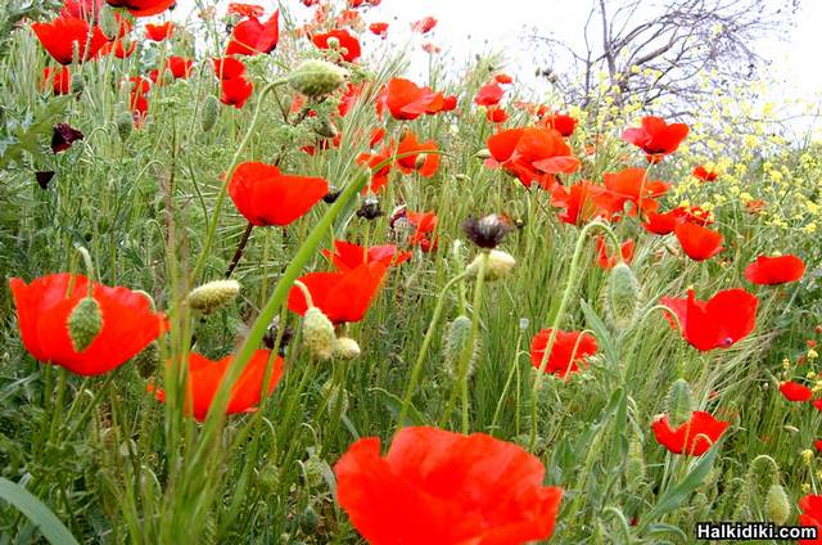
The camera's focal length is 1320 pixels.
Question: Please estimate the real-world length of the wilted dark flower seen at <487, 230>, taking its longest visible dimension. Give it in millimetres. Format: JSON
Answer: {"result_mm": 17}

